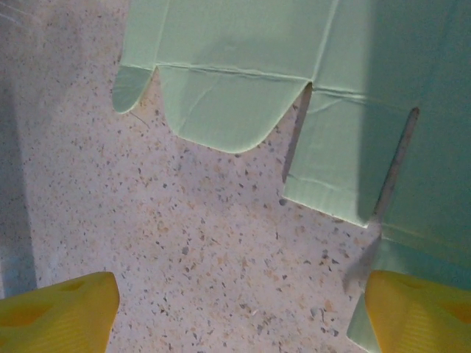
- the paper box at (294,66) L-R distance from jaws (inches): 0.9 right
- the paper box at (294,66) vertical offset from gripper line, tool frame (inches): 2.4 up
- jaw tips to the paper box at (294,66) forward along the approach axis (inches): 2.6
